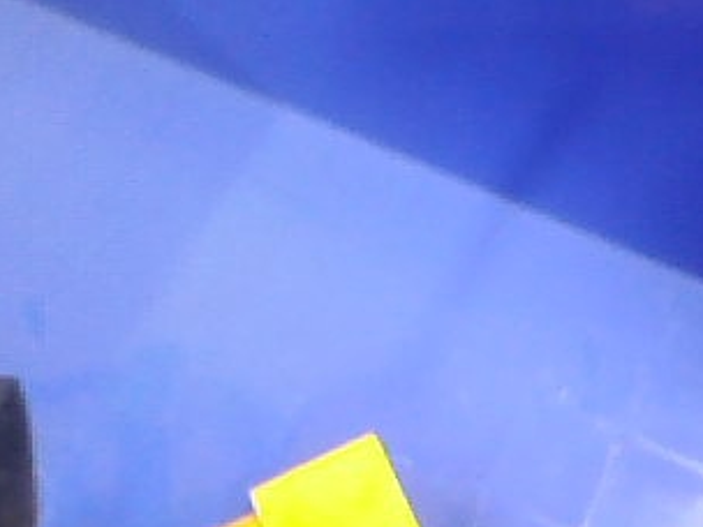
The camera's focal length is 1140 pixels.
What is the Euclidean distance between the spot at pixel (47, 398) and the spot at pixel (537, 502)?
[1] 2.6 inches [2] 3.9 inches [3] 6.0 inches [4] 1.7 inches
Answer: [3]
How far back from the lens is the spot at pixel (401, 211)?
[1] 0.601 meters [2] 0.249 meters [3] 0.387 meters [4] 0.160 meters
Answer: [3]
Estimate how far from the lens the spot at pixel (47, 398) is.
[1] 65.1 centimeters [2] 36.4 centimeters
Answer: [2]
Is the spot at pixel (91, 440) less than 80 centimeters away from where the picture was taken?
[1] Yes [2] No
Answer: [1]
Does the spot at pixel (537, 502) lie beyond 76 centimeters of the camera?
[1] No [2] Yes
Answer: [1]
